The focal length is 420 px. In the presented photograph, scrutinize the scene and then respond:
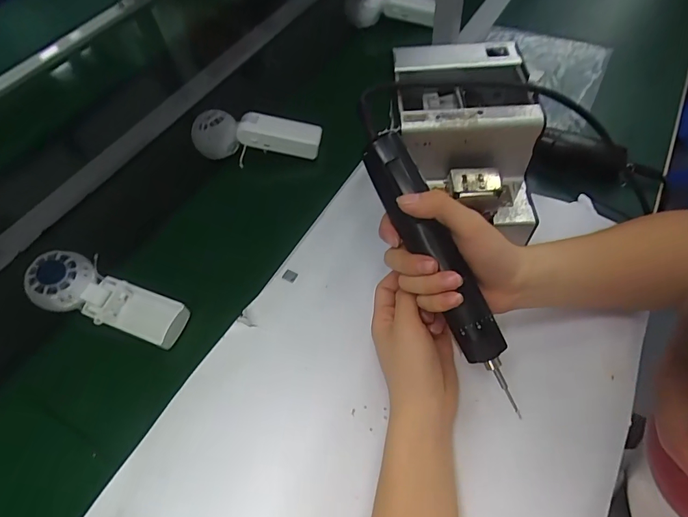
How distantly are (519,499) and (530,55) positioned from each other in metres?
0.58

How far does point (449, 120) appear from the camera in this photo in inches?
14.03

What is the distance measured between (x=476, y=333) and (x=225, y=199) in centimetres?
46.2

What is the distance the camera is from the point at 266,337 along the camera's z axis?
16.11 inches

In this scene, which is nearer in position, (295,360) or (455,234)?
(455,234)

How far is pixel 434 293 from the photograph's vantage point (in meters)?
0.32

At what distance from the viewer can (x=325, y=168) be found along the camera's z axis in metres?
0.59

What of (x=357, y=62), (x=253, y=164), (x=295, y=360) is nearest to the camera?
(x=295, y=360)

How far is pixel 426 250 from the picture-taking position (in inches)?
13.13

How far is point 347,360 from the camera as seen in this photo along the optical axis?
395mm

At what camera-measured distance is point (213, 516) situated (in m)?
0.33

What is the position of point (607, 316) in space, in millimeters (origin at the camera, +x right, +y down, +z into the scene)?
(254, 56, 408)

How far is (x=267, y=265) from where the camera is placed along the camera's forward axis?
0.73 m

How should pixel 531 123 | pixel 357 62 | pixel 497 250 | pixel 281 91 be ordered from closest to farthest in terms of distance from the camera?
pixel 497 250
pixel 531 123
pixel 357 62
pixel 281 91

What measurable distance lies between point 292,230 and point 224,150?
170mm

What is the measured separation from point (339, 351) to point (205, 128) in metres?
0.35

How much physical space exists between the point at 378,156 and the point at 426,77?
0.451 feet

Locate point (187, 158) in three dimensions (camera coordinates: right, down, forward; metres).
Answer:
(-0.227, -0.145, 0.613)

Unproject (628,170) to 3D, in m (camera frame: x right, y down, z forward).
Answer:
(0.325, -0.100, 0.483)

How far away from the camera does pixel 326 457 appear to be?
351mm

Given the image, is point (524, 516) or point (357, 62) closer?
point (524, 516)

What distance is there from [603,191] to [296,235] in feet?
1.42

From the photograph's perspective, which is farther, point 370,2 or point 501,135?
point 370,2
